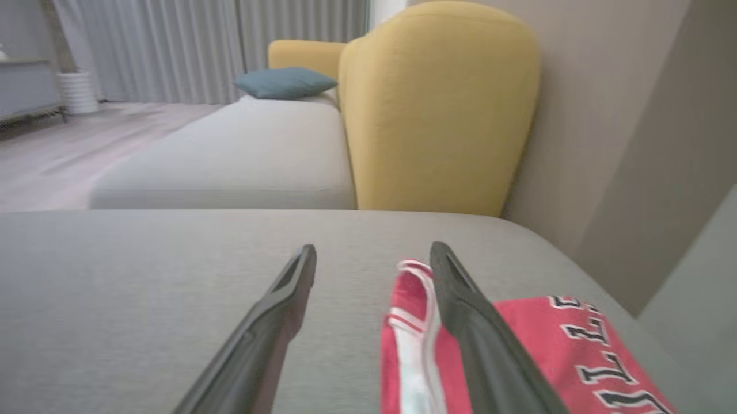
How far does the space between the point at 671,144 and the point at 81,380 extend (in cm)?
67.3

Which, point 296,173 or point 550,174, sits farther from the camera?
point 296,173

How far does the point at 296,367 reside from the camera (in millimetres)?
209

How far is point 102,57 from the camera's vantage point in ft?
9.837

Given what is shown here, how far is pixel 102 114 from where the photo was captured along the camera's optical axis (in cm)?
259.7

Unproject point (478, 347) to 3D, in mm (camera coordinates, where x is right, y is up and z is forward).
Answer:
(27, -29, 69)

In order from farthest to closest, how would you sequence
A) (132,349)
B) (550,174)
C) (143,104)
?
(143,104), (550,174), (132,349)

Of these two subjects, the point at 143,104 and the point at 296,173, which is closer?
the point at 296,173

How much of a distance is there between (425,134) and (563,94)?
0.774 ft

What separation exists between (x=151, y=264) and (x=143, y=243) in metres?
0.051

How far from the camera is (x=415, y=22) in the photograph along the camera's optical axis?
43.7cm

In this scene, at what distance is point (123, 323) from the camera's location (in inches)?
8.90

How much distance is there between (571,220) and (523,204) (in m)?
0.113

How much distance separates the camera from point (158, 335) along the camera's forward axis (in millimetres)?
220

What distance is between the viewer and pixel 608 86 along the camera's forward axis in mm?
387

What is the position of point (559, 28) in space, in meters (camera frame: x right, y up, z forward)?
(0.326, 0.345, 0.465)

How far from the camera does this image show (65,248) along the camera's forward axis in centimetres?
30.5
